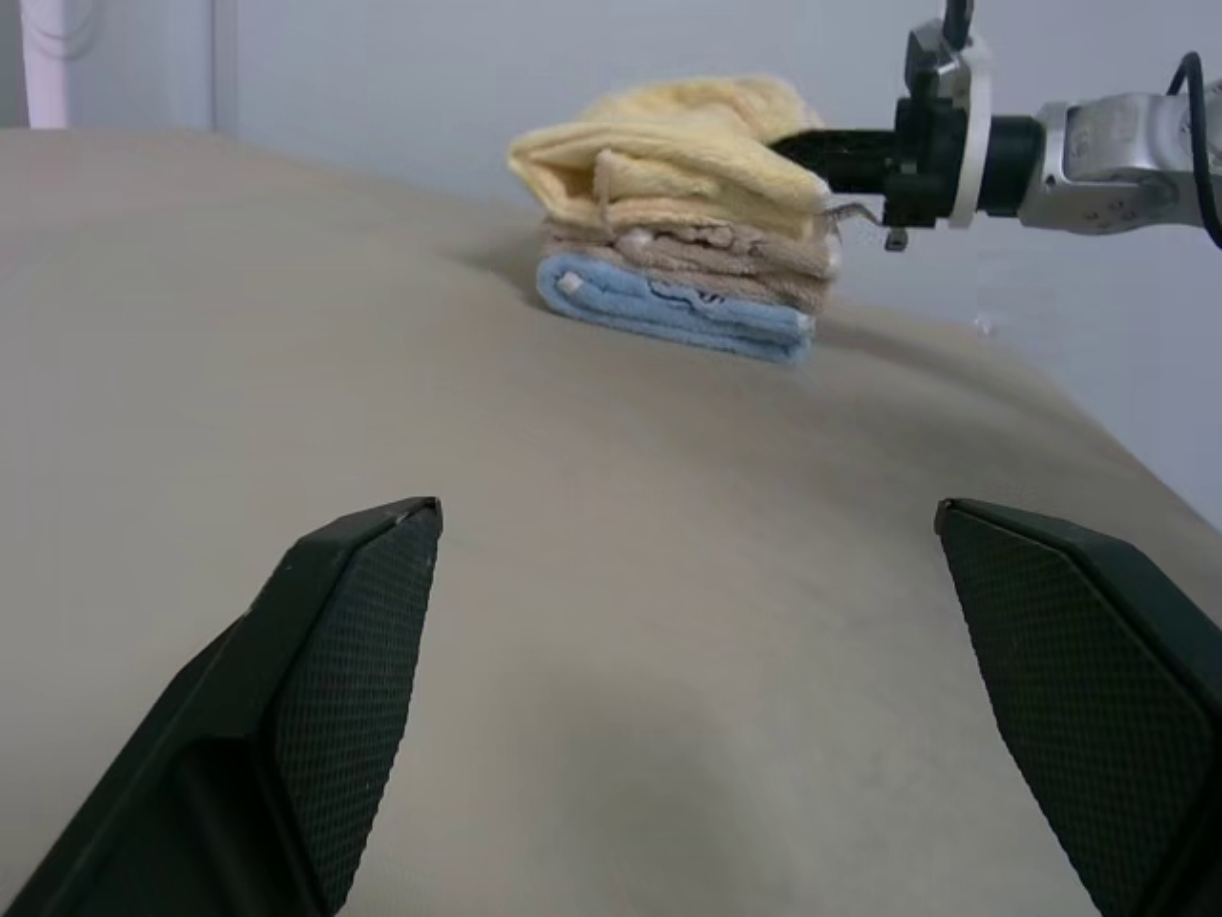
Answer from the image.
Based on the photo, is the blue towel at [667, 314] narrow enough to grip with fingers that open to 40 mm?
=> Yes
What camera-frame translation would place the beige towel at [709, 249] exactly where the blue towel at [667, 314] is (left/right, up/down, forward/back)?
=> Left by 21 mm, down by 32 mm and forward by 8 mm
